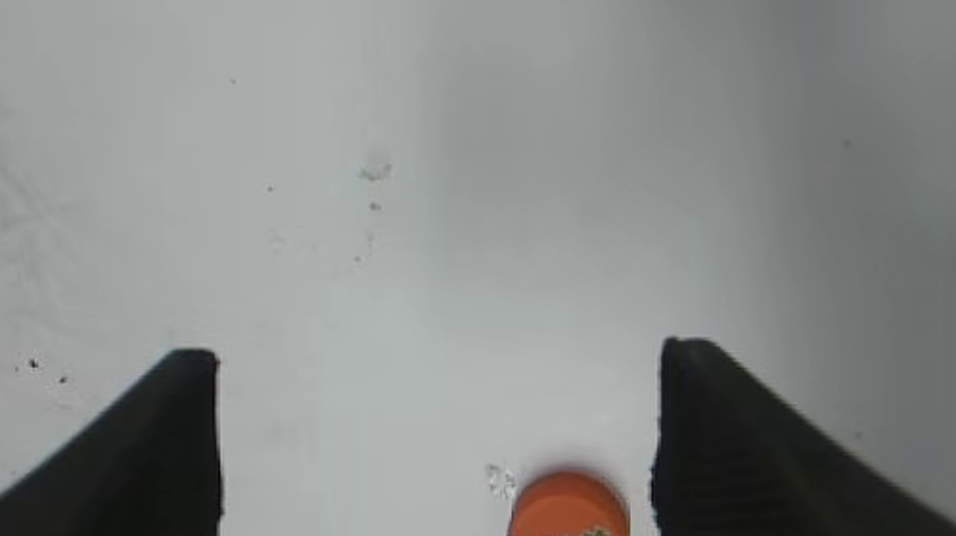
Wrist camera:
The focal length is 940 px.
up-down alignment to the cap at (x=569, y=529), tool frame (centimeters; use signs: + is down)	8.6
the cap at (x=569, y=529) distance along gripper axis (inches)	2.9
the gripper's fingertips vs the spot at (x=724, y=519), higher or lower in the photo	higher
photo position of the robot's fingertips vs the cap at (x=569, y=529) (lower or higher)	higher
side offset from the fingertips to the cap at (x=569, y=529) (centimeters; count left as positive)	-3.2
